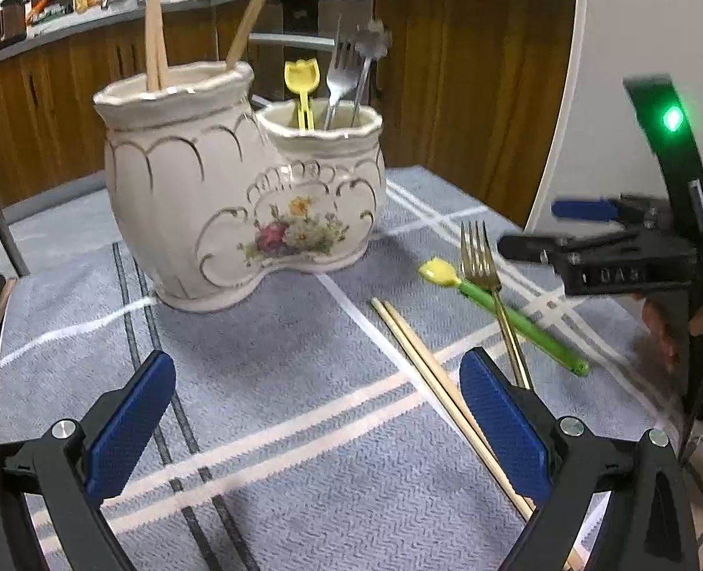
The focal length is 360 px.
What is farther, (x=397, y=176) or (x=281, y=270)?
(x=397, y=176)

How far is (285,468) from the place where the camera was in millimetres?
142

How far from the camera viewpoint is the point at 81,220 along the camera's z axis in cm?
111.6

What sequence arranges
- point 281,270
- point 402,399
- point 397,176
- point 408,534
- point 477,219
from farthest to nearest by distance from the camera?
point 397,176, point 477,219, point 281,270, point 402,399, point 408,534

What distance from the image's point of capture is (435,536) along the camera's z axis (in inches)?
4.79

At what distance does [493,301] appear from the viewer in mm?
225

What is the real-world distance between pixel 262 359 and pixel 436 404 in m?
0.095

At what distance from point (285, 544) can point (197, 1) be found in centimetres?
166.6

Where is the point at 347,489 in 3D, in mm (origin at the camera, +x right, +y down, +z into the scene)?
(0, 89, 138)

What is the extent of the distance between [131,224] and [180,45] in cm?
149.5

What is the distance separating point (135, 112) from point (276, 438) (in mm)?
160

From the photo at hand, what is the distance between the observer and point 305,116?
0.732ft

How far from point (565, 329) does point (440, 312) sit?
9.4cm

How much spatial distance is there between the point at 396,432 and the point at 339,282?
0.110 m

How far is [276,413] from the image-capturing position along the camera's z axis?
0.534 ft

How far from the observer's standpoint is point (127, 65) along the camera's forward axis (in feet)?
3.379

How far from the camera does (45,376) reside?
14.7 cm

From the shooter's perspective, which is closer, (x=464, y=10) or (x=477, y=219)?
(x=477, y=219)

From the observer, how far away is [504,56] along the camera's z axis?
381 mm

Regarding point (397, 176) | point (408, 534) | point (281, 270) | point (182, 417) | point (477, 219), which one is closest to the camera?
point (408, 534)

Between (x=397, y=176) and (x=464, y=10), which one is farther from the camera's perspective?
(x=464, y=10)

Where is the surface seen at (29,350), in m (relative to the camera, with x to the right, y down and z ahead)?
(-0.204, 0.049, 0.156)

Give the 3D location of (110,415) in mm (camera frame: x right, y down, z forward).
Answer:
(-58, 34, 69)
